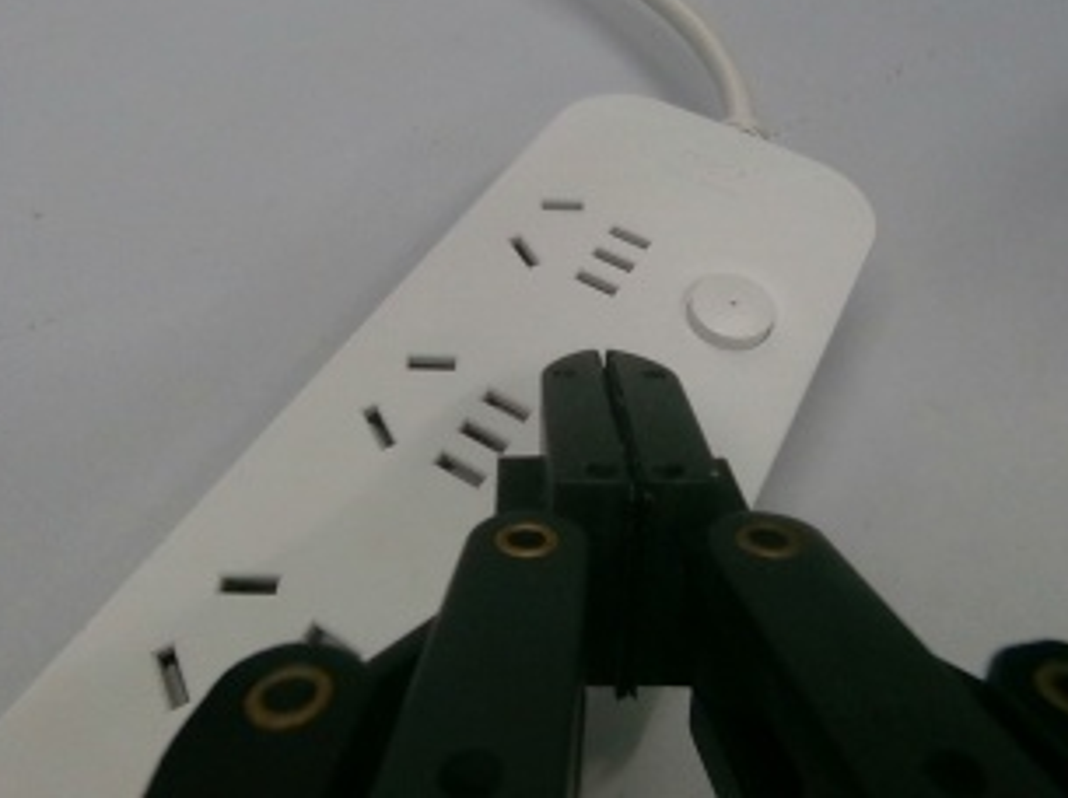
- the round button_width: 1.5 cm
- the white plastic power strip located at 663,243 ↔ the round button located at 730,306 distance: 1.8 cm
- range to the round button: 12.5 cm
